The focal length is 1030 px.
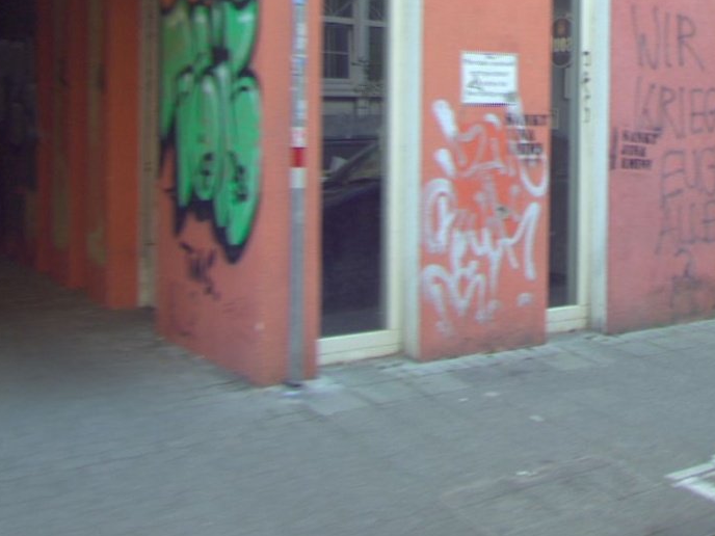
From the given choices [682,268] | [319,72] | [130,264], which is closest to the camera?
[319,72]

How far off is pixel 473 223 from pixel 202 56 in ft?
5.87

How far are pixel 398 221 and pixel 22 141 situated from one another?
200 inches

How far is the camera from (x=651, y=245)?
266 inches

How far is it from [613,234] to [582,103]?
87 centimetres

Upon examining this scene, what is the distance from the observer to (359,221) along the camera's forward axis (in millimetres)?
5934

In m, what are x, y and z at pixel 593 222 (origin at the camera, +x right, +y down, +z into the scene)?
(1.56, -0.27, 6.72)

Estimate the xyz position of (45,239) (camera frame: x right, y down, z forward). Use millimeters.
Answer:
(-2545, -269, 9560)

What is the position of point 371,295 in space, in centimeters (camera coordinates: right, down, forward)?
(10, 15, 601)

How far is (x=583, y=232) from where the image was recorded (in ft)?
21.9

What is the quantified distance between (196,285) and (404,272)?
118 cm

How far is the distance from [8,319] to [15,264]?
8.57ft

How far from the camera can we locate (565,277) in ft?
21.9

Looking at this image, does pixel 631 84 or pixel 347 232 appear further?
pixel 631 84

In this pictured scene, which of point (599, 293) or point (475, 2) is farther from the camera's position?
point (599, 293)

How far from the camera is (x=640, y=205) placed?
6688mm

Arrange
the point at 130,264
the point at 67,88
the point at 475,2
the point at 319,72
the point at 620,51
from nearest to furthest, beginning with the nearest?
1. the point at 319,72
2. the point at 475,2
3. the point at 620,51
4. the point at 130,264
5. the point at 67,88

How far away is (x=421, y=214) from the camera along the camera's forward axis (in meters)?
5.95

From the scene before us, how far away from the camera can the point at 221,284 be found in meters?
5.99

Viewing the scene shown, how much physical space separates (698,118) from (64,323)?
4356mm

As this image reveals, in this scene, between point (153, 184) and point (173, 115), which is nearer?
point (173, 115)

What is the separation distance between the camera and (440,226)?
597 cm

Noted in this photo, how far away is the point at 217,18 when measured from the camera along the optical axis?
5838mm
